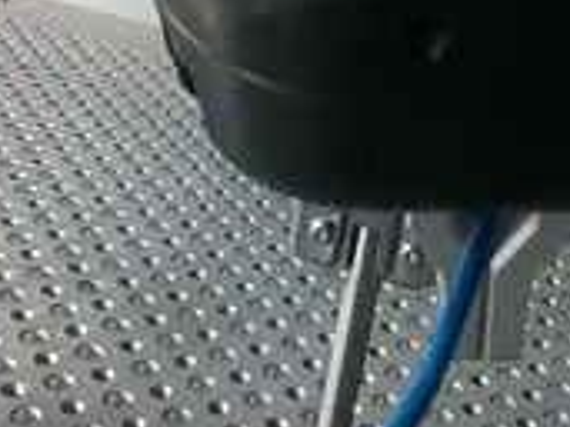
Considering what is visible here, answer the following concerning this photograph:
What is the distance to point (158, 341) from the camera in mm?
367

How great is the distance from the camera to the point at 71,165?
48.9 cm

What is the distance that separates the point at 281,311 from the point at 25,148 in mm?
175

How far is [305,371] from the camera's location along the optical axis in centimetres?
35.7

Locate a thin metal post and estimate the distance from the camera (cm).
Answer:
(338,405), 22.8 cm

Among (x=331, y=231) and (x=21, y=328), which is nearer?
(x=331, y=231)

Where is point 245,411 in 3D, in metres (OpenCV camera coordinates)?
(-0.013, 0.065, 0.332)

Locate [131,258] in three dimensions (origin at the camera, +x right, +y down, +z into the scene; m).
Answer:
(-0.061, 0.018, 0.416)

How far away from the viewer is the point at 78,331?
367 millimetres

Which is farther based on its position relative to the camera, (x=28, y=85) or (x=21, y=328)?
(x=28, y=85)

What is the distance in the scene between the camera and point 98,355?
0.356 metres

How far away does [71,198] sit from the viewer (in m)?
0.458

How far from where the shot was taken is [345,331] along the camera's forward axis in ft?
0.721

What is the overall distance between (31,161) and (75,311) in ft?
0.434

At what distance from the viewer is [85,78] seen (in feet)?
1.968

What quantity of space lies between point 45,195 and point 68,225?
1.18 inches

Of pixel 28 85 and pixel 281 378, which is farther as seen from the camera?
pixel 28 85
